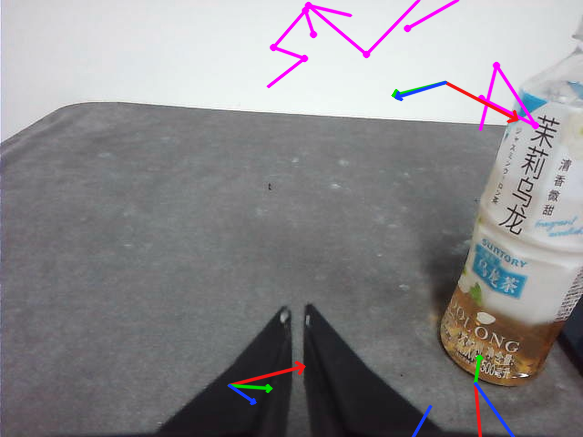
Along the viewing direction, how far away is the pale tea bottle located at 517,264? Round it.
22 cm
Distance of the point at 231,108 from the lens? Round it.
70 cm
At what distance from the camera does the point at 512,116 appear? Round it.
21 cm
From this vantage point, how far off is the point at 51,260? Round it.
34 cm
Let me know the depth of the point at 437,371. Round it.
27 cm
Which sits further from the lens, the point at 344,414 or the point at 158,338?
The point at 158,338
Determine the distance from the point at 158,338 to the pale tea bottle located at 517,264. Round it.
23 cm
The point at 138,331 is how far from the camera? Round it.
28 cm
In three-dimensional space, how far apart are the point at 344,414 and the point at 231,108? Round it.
68 cm
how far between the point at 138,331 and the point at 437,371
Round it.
20 cm
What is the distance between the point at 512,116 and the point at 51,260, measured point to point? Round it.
35 cm
